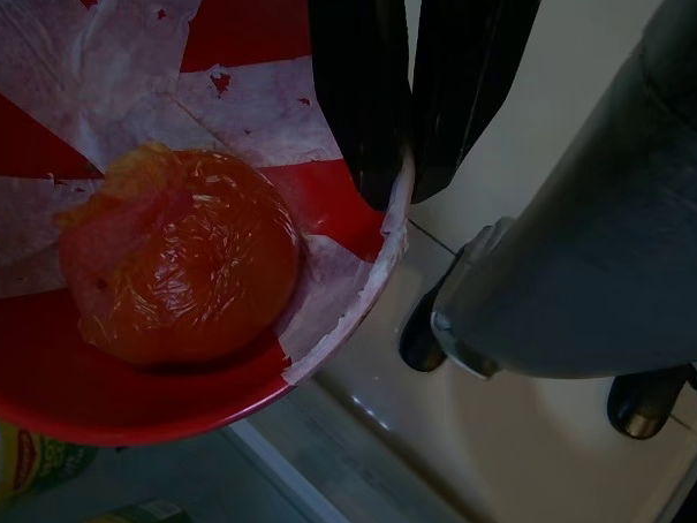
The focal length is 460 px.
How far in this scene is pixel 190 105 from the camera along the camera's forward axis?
15.9 centimetres

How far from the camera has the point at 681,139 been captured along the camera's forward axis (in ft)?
0.320

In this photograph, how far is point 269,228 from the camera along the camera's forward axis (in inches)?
5.51

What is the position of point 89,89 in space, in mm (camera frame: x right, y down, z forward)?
(-90, -60, 159)

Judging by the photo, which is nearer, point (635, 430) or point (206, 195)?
point (206, 195)

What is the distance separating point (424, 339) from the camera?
0.609 meters

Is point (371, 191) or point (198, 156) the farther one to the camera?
point (198, 156)

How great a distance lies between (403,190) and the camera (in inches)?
3.22

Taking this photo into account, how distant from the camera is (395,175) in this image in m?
0.081

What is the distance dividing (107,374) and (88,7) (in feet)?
0.391

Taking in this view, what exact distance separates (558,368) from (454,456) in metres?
0.445

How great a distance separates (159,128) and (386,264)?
0.379 feet

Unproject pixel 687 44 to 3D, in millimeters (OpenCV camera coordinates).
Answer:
(65, -42, 86)

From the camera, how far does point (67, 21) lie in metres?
0.150

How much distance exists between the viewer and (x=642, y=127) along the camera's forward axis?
105 mm

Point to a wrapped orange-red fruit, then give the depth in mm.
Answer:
(180,257), 129 mm

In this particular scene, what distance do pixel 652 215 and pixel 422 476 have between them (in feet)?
1.806

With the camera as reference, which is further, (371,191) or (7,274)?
(7,274)

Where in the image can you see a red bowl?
(123, 385)
